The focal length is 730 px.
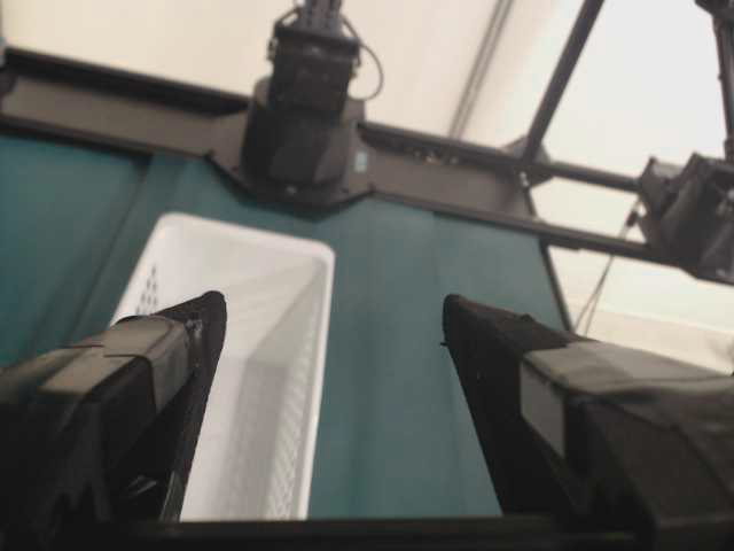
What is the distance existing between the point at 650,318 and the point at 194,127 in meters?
1.54

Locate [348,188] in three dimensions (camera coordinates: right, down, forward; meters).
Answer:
(-0.008, -0.100, 0.824)

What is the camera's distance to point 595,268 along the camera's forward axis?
1.76 metres

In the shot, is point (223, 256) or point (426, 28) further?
point (426, 28)

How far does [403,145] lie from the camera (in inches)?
38.02

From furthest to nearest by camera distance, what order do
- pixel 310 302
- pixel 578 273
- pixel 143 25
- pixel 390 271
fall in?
pixel 578 273, pixel 143 25, pixel 390 271, pixel 310 302

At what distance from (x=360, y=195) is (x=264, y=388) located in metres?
0.31

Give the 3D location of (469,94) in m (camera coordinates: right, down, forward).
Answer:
(0.238, -0.375, 1.469)

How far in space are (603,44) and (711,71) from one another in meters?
0.25

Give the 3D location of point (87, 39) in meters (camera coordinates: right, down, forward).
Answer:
(-0.525, -0.464, 1.384)

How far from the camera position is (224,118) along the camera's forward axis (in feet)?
2.88

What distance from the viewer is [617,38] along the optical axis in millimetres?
1415

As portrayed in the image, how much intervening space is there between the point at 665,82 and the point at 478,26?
43.1 cm

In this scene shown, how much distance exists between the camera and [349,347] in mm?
654

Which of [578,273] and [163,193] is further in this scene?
[578,273]

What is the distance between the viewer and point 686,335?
2.01 metres

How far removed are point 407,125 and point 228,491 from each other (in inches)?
43.85

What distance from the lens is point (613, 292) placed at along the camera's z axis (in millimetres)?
1903

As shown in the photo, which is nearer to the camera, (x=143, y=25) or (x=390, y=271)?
(x=390, y=271)

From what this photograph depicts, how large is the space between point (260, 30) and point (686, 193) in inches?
34.20

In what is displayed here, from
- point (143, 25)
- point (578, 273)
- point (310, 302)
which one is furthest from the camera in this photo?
point (578, 273)

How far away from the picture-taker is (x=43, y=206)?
721mm

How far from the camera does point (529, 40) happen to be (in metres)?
1.40
